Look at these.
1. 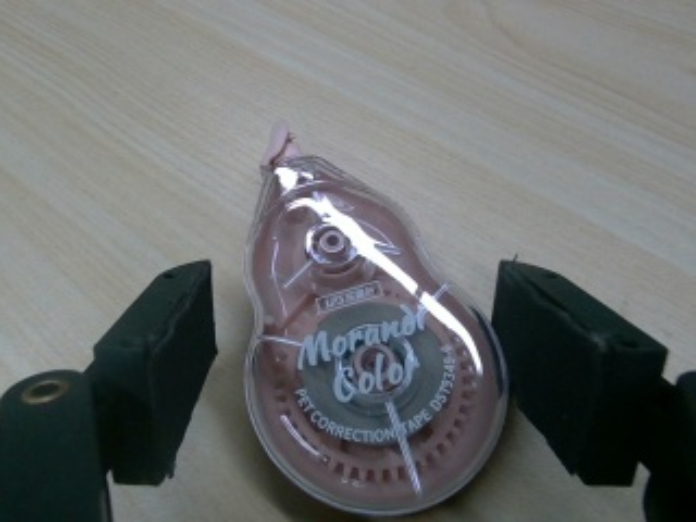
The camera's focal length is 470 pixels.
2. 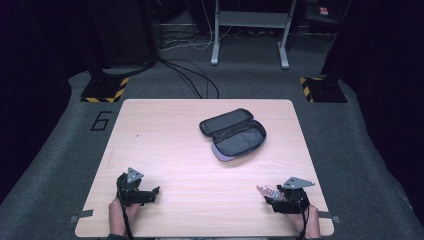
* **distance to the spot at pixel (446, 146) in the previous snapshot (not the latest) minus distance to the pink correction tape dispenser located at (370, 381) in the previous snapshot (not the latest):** 5.9cm
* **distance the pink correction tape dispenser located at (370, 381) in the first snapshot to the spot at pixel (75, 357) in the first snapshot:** 7.5cm
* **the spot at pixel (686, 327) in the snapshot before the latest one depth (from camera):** 11.3cm
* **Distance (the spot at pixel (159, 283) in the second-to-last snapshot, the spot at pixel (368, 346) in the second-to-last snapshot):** 3.8cm
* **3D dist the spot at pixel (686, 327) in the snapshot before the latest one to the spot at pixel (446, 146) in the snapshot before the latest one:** 7.3cm
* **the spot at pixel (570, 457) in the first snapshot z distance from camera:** 7.1cm
